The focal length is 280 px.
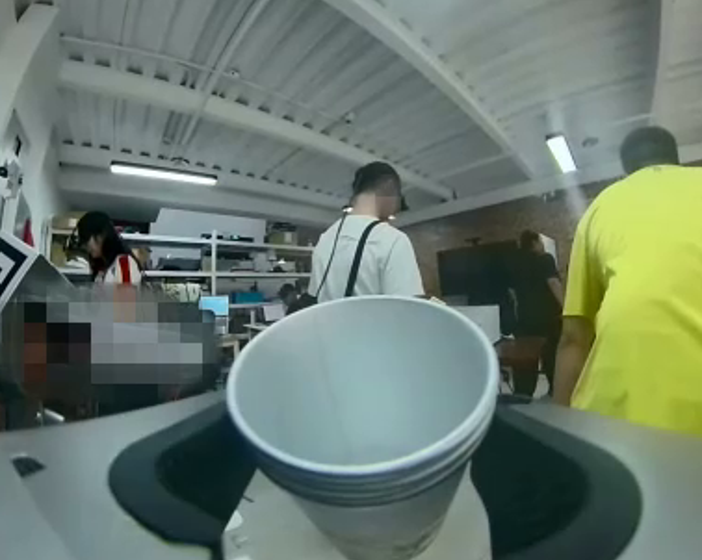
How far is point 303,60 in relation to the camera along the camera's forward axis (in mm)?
1793

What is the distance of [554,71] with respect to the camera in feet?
5.631

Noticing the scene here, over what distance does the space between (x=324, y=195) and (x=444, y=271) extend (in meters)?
2.480

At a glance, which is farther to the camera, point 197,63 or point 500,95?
point 500,95

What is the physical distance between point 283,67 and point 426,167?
264.7 cm

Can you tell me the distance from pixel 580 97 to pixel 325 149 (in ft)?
9.166

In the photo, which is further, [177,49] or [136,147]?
[136,147]

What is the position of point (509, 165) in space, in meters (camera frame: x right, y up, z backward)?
(2.396, 1.700, -3.658)

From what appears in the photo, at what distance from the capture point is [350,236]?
3.339ft

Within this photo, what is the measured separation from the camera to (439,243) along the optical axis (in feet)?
16.660

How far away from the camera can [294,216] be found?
4.838 m

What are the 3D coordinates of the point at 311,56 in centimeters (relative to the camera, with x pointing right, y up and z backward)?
(-32.0, 170.1, -175.9)

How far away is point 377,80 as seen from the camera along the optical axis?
6.770 feet

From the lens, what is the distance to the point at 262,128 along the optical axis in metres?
2.426

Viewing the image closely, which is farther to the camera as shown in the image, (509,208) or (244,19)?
(509,208)

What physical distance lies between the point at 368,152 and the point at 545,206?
2839 mm

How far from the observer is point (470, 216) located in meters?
4.649
